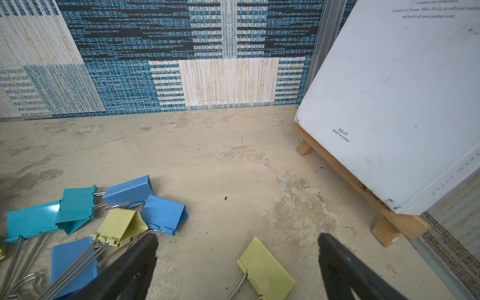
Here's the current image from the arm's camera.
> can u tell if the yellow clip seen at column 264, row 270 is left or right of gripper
right
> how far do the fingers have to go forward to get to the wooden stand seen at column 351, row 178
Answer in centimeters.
about 11.6 centimeters
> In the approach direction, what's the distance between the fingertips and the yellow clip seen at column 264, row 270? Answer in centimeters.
about 4.4 centimeters
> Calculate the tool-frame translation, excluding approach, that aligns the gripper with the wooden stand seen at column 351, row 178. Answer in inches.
5.7 inches right, 1.6 inches down
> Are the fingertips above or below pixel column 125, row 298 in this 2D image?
above
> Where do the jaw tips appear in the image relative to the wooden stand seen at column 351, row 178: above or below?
below
